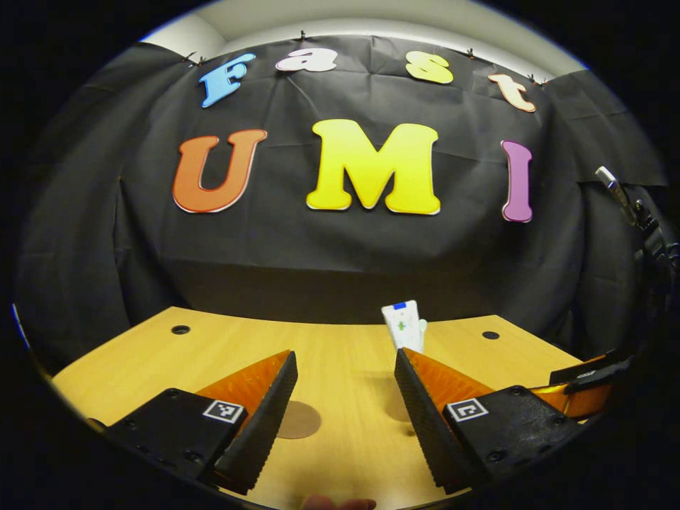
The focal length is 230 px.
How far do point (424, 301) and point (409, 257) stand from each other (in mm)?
140

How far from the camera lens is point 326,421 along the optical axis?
217 mm

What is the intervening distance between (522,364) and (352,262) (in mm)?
476

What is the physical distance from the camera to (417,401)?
0.082 meters

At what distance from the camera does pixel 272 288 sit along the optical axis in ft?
1.748

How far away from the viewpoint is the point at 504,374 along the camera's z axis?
270 millimetres

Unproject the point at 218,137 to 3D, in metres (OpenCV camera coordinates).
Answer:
(-0.392, -0.424, 0.544)

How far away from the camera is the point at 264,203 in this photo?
54.9 cm

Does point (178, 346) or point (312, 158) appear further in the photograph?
point (312, 158)

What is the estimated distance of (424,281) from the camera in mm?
540

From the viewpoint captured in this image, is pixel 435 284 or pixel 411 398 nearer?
pixel 411 398

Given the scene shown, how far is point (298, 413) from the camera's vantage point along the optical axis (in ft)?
0.755

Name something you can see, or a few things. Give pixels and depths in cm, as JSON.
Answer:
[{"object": "coaster", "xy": [297, 419], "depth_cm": 21.6}]

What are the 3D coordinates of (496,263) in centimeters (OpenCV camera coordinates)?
(45.5, 2.6, 54.2)

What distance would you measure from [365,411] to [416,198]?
53.4 cm

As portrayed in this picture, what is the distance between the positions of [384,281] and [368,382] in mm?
289

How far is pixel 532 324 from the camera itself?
1.870 ft

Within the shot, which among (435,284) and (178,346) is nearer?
(178,346)
